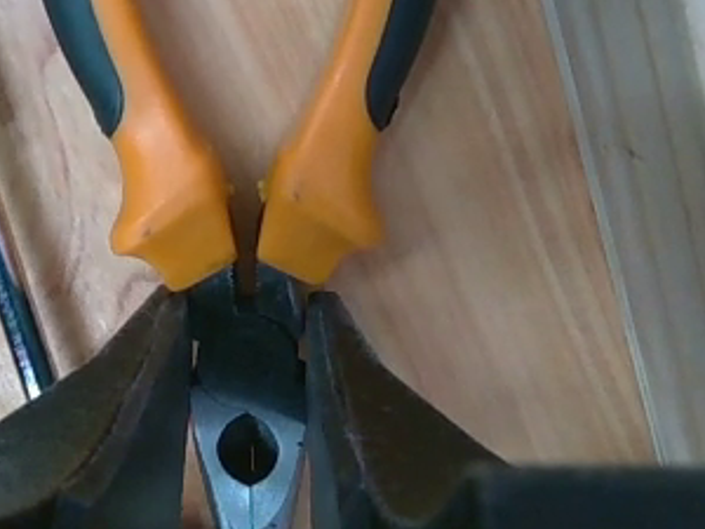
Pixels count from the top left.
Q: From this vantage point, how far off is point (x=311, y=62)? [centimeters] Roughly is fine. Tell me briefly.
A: Estimated at 14 cm.
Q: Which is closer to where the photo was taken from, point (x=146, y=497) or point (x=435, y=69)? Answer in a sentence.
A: Point (x=146, y=497) is the nearer one.
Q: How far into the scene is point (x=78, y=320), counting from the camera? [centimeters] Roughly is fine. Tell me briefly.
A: Depth: 15 cm.
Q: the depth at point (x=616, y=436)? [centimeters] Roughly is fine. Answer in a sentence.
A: I'd say 17 cm.
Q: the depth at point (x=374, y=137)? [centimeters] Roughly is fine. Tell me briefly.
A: Roughly 13 cm.
